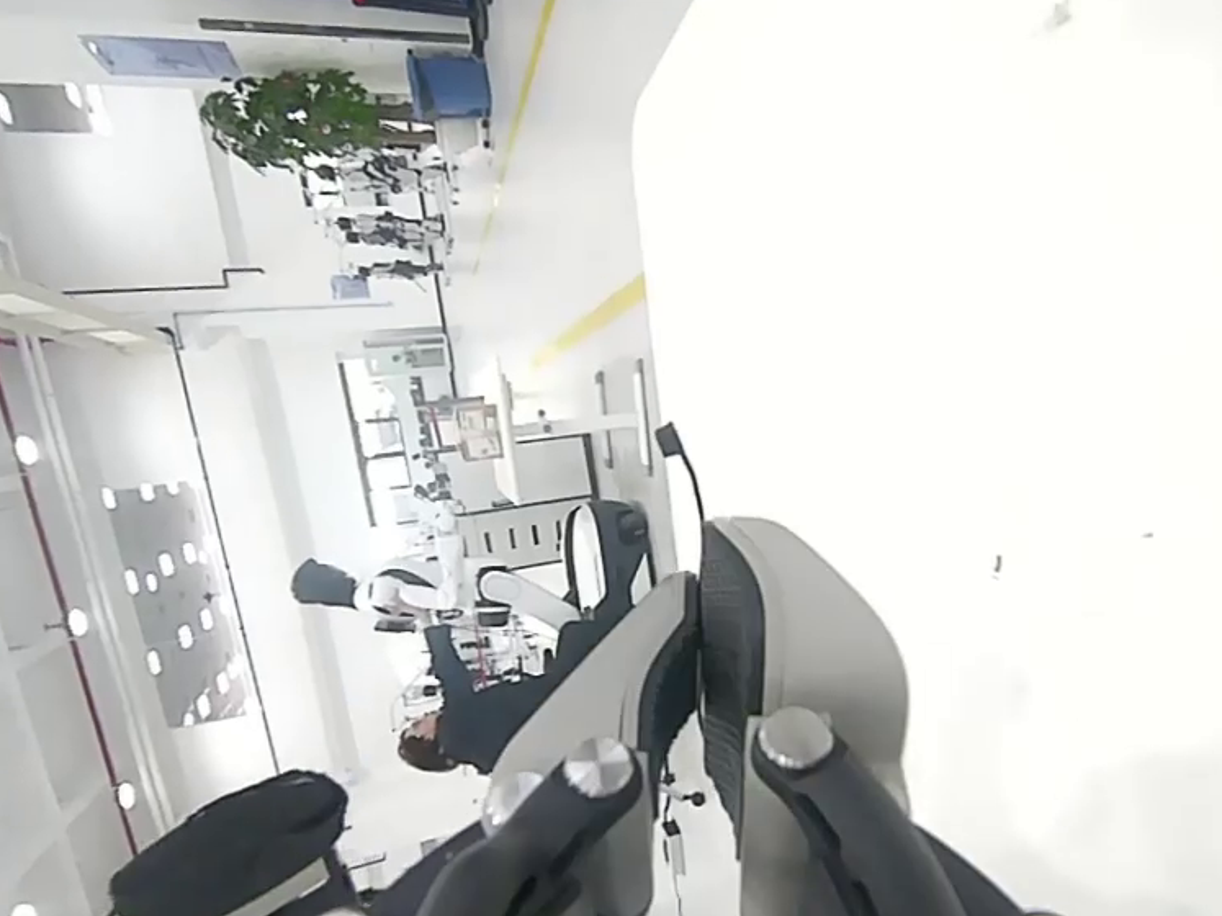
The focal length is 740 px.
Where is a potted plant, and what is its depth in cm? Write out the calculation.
Pixel: (269, 121)
Endpoints: (209, 129), (379, 105)
Size in the image = sqrt((379 - 209)^2 + (129 - 105)^2) = 172 px
Real size: about 108.3 cm
Distance = focal length * real size / size in the image = 740 * 108.3 / 172 = 465.9 cm
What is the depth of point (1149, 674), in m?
0.263
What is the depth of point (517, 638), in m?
3.527
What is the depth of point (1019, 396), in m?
0.298
